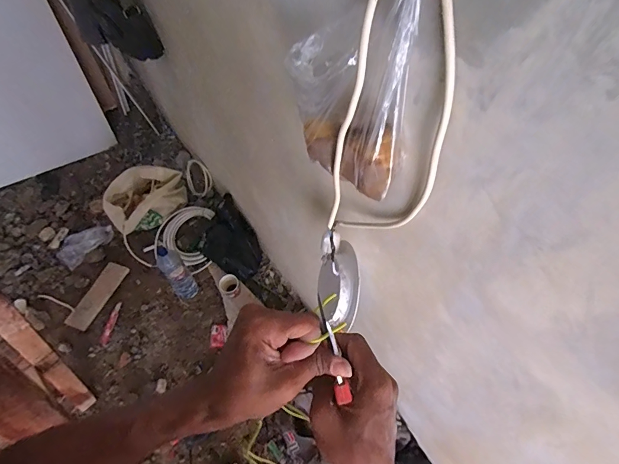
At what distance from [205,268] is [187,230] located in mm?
199

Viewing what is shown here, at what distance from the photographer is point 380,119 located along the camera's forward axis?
42.5 centimetres

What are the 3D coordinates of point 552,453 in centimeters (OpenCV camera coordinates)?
(34.6, 31.6, 54.5)

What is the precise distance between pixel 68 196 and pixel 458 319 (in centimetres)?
183.2

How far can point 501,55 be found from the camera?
31.1 cm

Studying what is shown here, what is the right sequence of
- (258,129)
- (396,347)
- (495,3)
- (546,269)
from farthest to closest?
1. (258,129)
2. (396,347)
3. (546,269)
4. (495,3)

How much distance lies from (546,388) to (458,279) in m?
0.168

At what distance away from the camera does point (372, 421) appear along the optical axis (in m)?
0.312

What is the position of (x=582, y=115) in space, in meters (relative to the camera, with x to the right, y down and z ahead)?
(0.203, -0.087, 0.285)

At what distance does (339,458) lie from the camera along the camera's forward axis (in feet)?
1.002

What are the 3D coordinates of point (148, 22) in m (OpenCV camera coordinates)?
(-0.479, -0.624, 1.138)

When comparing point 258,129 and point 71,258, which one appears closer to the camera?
point 258,129

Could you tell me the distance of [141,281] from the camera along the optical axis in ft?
5.193

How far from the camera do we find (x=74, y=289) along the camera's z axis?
157.9 cm

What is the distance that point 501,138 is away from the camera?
1.162 feet

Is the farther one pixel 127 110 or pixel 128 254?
pixel 127 110

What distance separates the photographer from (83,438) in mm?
357

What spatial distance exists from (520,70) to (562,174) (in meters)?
0.094

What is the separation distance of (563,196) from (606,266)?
69 mm

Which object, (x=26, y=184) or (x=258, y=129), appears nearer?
(x=258, y=129)

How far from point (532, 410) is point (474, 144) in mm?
397

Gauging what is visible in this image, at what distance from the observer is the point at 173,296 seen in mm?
1560

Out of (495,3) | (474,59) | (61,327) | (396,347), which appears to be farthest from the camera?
(61,327)
